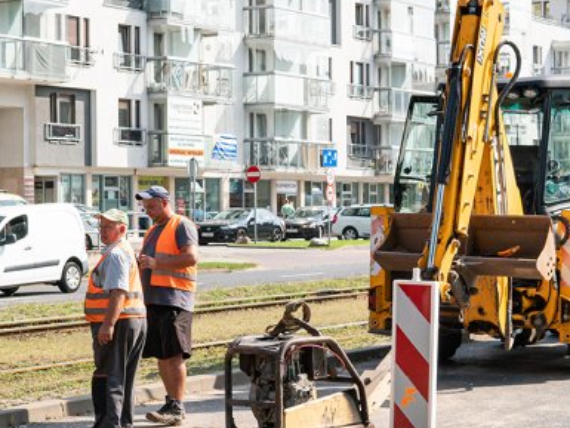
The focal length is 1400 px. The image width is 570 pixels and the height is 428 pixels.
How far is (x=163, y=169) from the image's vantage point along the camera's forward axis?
59.4 metres

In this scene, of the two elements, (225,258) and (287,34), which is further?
(287,34)

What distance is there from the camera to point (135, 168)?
57.9 meters

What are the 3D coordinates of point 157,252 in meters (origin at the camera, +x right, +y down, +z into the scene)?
(-1.01, 0.30, 11.04)

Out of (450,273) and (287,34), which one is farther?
(287,34)

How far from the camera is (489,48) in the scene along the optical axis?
1294cm

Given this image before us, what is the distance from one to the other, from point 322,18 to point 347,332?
5291 cm

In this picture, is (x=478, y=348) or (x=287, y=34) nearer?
(x=478, y=348)

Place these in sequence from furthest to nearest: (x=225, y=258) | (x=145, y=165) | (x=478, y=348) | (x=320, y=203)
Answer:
(x=320, y=203)
(x=145, y=165)
(x=225, y=258)
(x=478, y=348)

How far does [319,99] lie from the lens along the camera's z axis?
69.5 m

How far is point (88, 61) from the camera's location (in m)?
55.6

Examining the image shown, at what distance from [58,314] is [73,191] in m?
34.0

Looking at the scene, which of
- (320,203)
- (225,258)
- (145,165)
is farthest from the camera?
(320,203)

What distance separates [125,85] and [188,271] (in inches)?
1861

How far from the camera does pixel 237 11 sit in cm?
6548

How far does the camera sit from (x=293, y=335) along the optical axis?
977 cm

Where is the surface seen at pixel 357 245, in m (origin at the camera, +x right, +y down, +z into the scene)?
(2.73, 1.17, 52.86)

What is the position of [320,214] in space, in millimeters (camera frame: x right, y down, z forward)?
(1510, 1, 59742)

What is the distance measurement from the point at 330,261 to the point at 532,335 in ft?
90.6

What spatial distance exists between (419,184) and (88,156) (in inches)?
1655

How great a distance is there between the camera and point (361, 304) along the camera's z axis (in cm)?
2421

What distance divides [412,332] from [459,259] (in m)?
3.00

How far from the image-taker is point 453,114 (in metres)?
12.5
